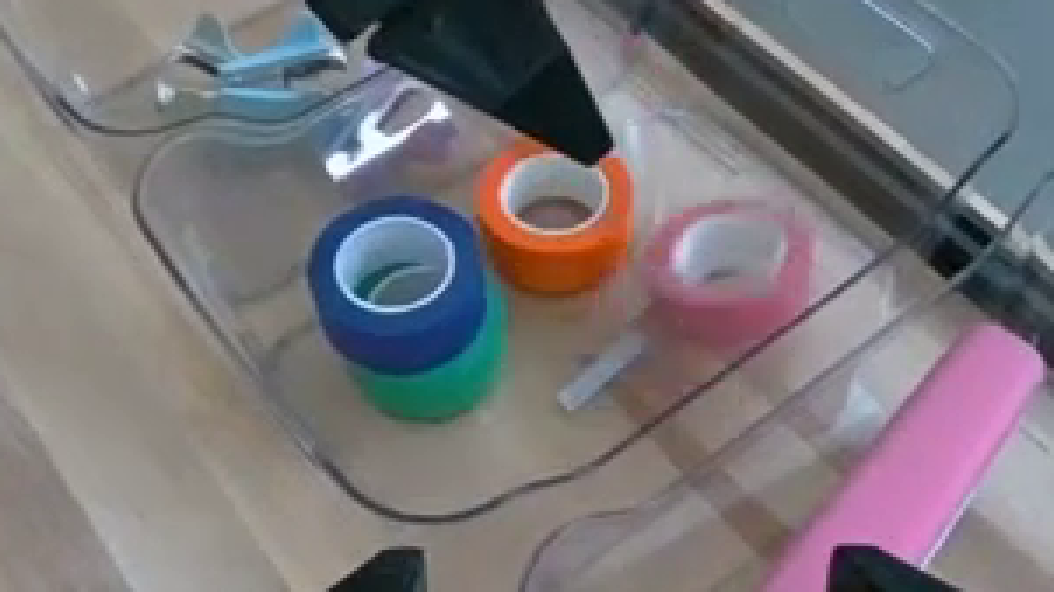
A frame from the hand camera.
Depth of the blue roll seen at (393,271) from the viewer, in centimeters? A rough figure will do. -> Around 41 centimeters
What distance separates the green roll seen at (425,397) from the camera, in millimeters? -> Around 413 millimeters
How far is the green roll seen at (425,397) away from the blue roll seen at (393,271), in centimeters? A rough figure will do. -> Around 5 centimeters
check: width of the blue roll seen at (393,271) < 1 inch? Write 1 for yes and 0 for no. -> 0
